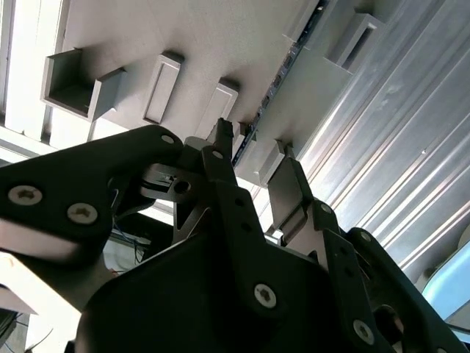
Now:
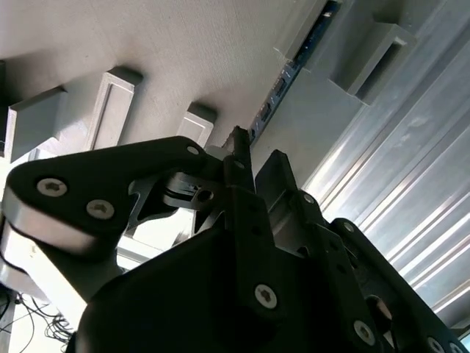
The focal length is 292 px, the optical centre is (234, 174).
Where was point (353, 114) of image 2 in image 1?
[343, 84]
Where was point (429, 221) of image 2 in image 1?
[408, 173]
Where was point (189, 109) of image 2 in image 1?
[219, 82]
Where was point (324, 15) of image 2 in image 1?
[318, 8]
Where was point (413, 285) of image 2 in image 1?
[398, 231]
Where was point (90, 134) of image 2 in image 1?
[144, 104]
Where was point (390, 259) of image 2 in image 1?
[378, 207]
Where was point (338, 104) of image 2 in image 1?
[331, 76]
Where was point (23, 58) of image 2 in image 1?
[95, 46]
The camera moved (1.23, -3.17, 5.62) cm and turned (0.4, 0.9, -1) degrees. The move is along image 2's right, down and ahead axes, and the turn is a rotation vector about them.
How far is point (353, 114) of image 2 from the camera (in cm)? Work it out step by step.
Match in image 1: (343, 84)
Lens distortion: small
With the camera's turn undone = (343, 84) rotated by (-0.4, -0.9, 1) degrees = (339, 89)
Disparity in y = 89 − 114 = -25 px
Pixels from centre = 89 − 174 = -85 px
Depth = (focal length × move down − pixels from centre × move ahead) ÷ disparity = (292 × (-3.17) − (-85) × 5.62) ÷ (-25) = (-925.64 − (-477.7)) ÷ (-25) = -447.94 ÷ (-25) = 17.9 cm
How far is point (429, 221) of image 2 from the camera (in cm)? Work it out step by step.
Match in image 1: (408, 173)
Lens distortion: small
With the camera's turn undone = (408, 173) rotated by (-0.4, -0.9, 1) degrees = (402, 178)
Disparity in y = 178 − 221 = -43 px
Pixels from centre = 178 − 174 = 4 px
Depth = (focal length × move down − pixels from centre × move ahead) ÷ disparity = (292 × (-3.17) − 4 × 5.62) ÷ (-43) = (-925.64 − 22.48) ÷ (-43) = -948.12 ÷ (-43) = 22.0 cm
